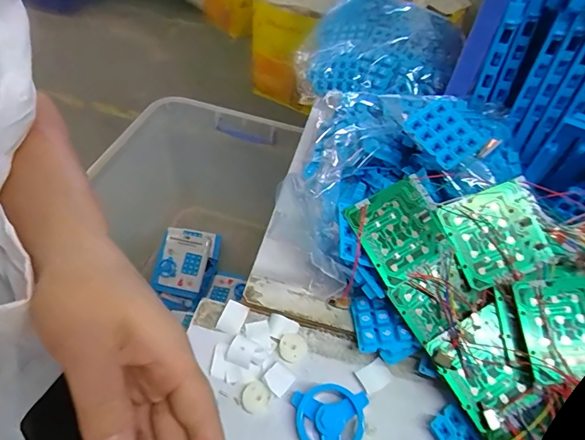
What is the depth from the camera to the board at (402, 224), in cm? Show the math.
Edge pixels: (378, 191), (422, 265)
Actual size parallel to the image plane ≈ 7.0 cm
Apparent size = √((422 - 378)² + (265 - 191)²) = 86 px
Focal length ≈ 390 px
Distance from the camera = focal length × actual size / apparent size = 390 × 7.0 / 86 = 31.7 cm
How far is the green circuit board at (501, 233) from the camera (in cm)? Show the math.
Edge pixels: (451, 245), (543, 212)
Actual size parallel to the image plane ≈ 7.9 cm
Apparent size = √((543 - 451)² + (245 - 212)²) = 98 px
Distance from the camera = focal length × actual size / apparent size = 390 × 7.9 / 98 = 31.4 cm
